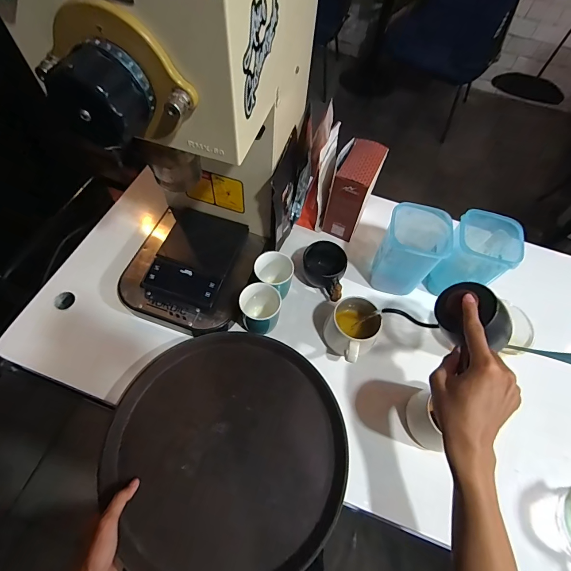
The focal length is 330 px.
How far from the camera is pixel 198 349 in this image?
555 millimetres

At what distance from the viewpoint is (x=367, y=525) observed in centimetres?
113.9

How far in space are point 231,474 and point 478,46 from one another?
7.714 feet

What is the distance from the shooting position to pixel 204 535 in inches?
18.18

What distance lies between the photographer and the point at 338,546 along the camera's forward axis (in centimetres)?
112.1

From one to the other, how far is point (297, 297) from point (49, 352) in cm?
42.7

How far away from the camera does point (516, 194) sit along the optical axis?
2.016 m

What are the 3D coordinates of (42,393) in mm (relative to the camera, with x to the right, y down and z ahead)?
(-937, 416, 1292)

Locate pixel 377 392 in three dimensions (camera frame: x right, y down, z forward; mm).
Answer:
(152, 177, 551)

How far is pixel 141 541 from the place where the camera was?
0.440 metres

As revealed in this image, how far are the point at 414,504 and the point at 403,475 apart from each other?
37 mm

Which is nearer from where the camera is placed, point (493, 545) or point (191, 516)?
point (493, 545)

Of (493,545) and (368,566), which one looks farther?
(368,566)

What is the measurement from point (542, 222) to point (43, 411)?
267.4cm

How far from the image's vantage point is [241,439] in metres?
0.520

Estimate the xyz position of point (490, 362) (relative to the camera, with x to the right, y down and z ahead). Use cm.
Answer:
(21.0, 7.9, 34.3)

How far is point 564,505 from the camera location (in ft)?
1.604

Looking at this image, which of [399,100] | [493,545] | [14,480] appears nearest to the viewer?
[493,545]

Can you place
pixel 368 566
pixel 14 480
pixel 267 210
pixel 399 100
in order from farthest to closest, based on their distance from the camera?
pixel 399 100 > pixel 14 480 > pixel 368 566 > pixel 267 210

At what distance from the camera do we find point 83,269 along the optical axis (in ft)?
2.049

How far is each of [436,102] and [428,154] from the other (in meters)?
0.309

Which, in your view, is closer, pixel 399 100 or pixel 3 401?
pixel 3 401

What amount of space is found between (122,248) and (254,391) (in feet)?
1.218
